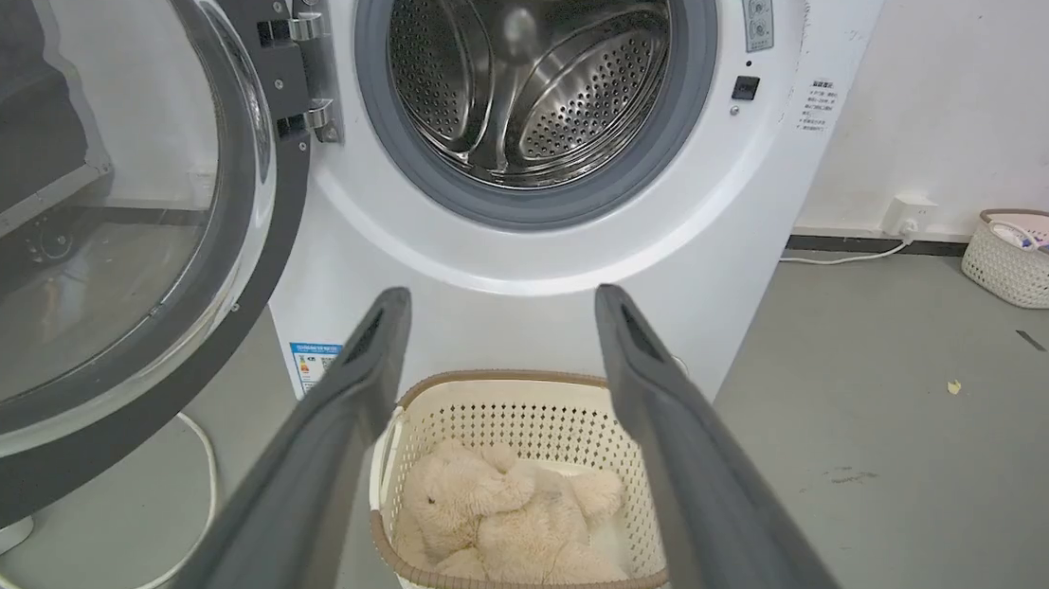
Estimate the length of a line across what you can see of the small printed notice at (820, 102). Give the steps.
True size ≈ 4.7 cm
Edges: (812, 130), (828, 80)
Size in the image = √((828 - 812)² + (130 - 80)²) = 52 px
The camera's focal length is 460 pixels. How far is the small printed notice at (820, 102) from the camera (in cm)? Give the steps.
Depth = focal length × true size / size in the image = 460 × 4.7 / 52 = 41.6 cm
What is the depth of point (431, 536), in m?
0.461
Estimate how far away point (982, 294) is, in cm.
103.5
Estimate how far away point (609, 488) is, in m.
0.538
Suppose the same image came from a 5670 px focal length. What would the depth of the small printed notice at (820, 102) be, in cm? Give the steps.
Depth = focal length × true size / size in the image = 5670 × 4.7 / 52 = 512.5 cm
